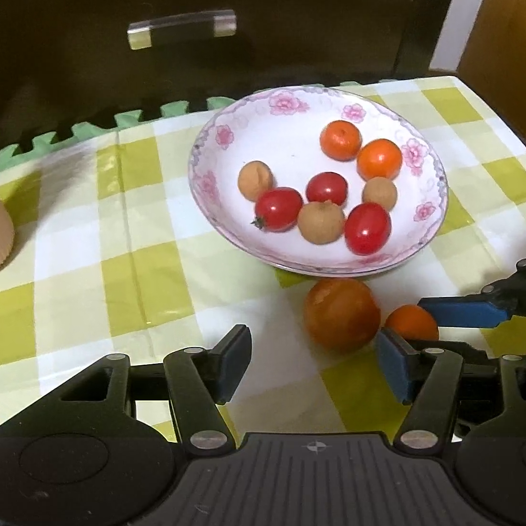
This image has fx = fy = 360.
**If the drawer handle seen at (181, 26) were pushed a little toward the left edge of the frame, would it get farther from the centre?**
Yes

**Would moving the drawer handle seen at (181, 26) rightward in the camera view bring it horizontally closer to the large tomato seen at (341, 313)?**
Yes

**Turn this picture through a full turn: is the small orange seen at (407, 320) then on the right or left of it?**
Right

